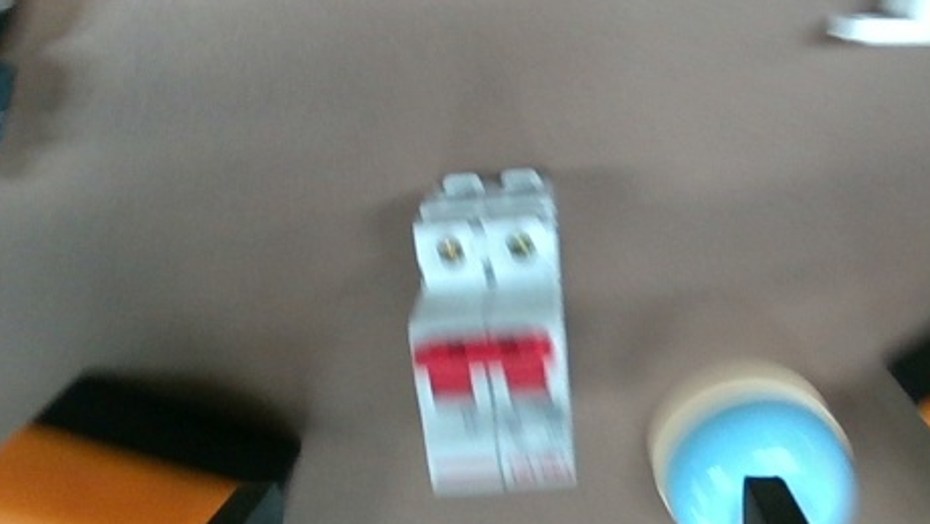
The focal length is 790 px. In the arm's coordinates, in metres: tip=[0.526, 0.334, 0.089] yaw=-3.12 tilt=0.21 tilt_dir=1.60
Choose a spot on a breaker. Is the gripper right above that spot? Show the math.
Breaker: pixel (492, 336)
Spot straight below the gripper: (518, 423)
Offset right in the image ≈ -0.006 m
Offset up in the image ≈ 0.023 m
Image right, in the arm's axes = (cos(yaw), sin(yaw)) = (cos(-3.12), sin(-3.12)) = (-1.000, -0.022)
Image up, in the arm's axes = (-sin(yaw), cos(yaw)) = (0.022, -1.000)
Move = offset right × image right + offset up × image up = -0.006 × (-1.000, -0.022) + 0.023 × (0.022, -1.000) = (0.007, -0.023) m
New position = tip + move = (0.526, 0.334) + (0.007, -0.023) = (0.533, 0.311) m
Length of the move = √(0.007² + (-0.023)²) = 0.024 m
Lined up (within 0.02 m)? 0.024 ≥ 0.02, so no
